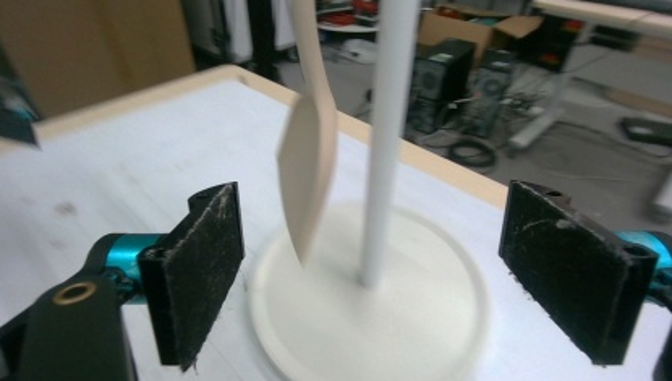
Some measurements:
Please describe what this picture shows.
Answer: A pale spatula hangs beside a white upright pole on a round base, between two black gripper fingers, with a cluttered room in the background.
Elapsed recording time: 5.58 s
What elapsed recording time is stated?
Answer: The stated elapsed recording time is 5.58 s.
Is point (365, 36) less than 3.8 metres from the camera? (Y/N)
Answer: Y
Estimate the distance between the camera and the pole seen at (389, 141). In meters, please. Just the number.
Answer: 0.217
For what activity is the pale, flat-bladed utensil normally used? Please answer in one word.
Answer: Cooking
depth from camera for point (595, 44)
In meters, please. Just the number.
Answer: 1.657
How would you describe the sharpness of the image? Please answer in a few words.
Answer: Soft and somewhat blurred
